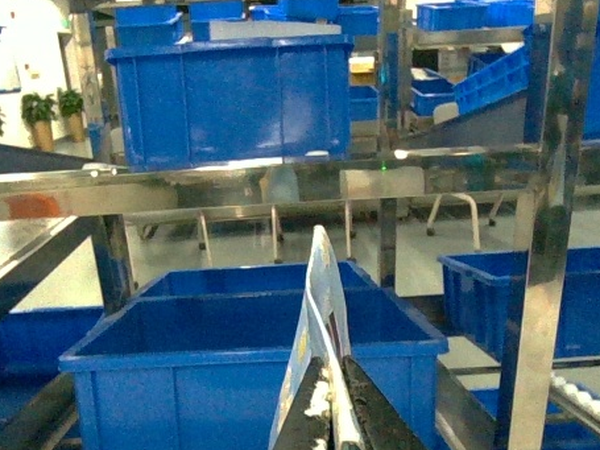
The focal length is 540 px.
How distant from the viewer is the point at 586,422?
2.679 feet

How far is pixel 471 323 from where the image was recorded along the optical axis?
115.1 centimetres

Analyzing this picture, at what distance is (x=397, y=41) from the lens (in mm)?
1119

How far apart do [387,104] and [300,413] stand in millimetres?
1140

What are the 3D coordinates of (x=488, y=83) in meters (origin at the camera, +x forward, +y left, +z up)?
(1.039, -0.358, 0.269)

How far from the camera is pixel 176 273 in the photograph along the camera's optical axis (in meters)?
1.282

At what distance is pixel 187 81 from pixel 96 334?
384 millimetres

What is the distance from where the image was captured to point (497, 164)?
493mm

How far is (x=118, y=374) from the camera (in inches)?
24.54

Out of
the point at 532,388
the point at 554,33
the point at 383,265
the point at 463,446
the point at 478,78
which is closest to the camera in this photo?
the point at 554,33

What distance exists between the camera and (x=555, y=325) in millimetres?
544

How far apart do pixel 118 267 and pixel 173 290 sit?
147 mm

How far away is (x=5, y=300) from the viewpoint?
2.644ft

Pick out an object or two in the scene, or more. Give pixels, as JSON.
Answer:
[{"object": "flower gift bag", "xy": [313, 338]}]

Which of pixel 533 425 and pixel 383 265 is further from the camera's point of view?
pixel 383 265

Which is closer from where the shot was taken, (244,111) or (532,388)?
(532,388)

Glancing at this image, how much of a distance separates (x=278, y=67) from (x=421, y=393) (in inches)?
18.95

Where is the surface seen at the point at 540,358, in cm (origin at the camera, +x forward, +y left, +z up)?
(55.4, -25.1, -14.0)
